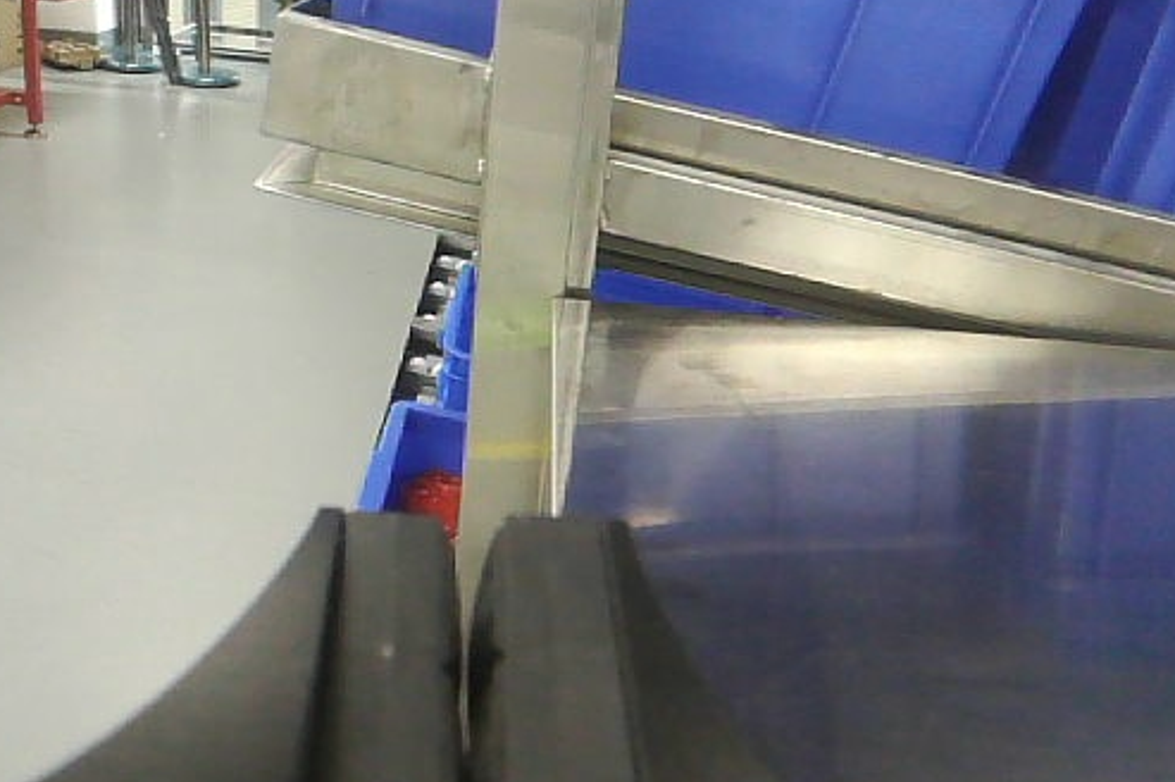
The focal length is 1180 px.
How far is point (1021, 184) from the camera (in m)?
0.65
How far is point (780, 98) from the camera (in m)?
0.74
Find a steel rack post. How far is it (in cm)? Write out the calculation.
Location: (546, 175)
Opposite edges: (482, 208), (598, 221)
Size in pixels = √((598 - 482)² + (221 - 208)²) = 117 px
Physical size ≈ 6.2 cm
Depth = focal length × physical size / size in pixels = 1180 × 6.2 / 117 = 62.5 cm
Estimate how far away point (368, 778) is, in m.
0.08
